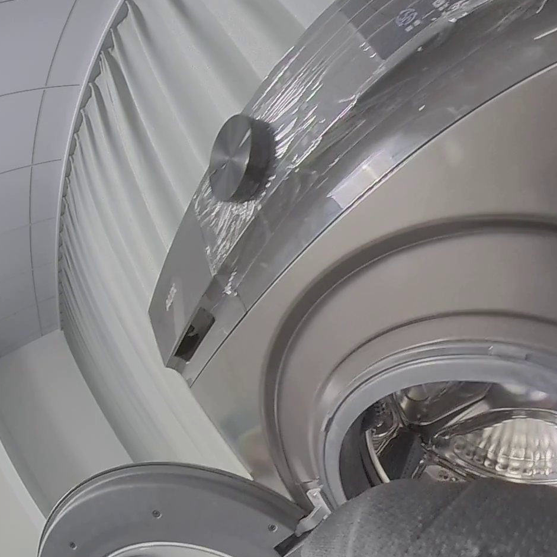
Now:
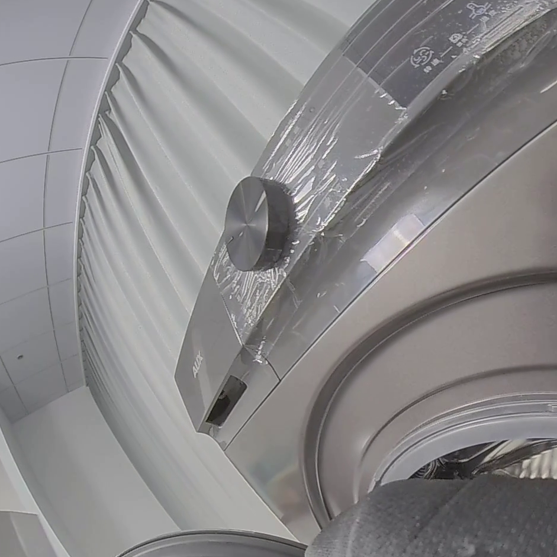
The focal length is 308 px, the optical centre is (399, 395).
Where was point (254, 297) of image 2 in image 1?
[229, 229]
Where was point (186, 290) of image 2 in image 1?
[169, 233]
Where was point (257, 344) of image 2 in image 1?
[228, 276]
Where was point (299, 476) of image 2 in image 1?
[257, 411]
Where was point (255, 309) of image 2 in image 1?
[229, 241]
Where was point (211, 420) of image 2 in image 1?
[179, 354]
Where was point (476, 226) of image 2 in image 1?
[439, 170]
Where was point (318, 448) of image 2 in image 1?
[279, 384]
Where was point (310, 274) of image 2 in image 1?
[282, 208]
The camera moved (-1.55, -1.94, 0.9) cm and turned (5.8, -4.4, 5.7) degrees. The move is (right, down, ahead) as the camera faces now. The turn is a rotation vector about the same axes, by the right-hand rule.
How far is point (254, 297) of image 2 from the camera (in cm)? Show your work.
In image 1: (229, 229)
Lens distortion: too large to triangulate
Depth by eye ≈ 19.7 cm
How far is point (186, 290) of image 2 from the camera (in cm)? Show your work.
In image 1: (169, 233)
Lens distortion: too large to triangulate
Depth by eye ≈ 105.2 cm
